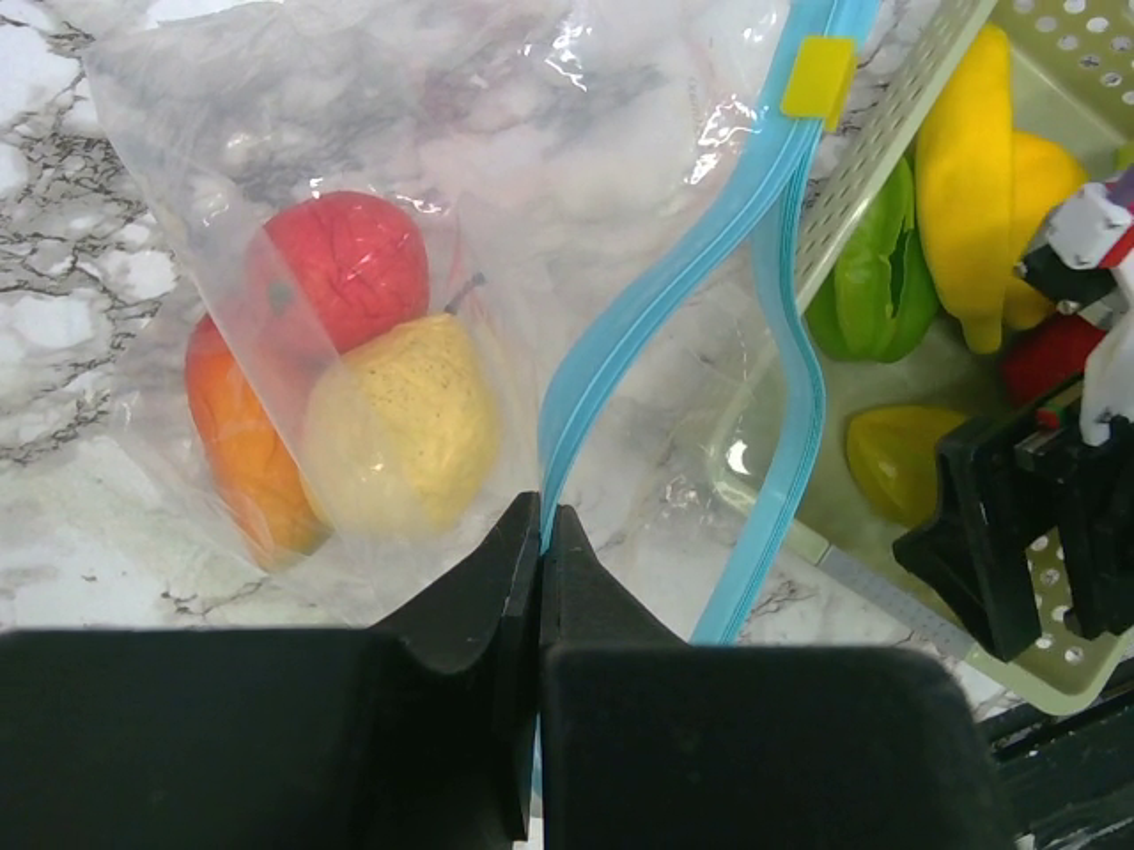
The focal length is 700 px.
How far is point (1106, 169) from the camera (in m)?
0.365
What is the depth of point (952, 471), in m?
0.243
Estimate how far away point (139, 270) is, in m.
0.305
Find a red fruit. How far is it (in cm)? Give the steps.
Position in the image: (351, 248)
Edges: (259, 304), (421, 235)
Size in the image = sqrt((421 - 259)**2 + (304 - 235)**2) = 176 px
Physical size ~ 6.3 cm
Depth = focal length * physical size / size in the image = 700 * 6.3 / 176 = 25.1 cm
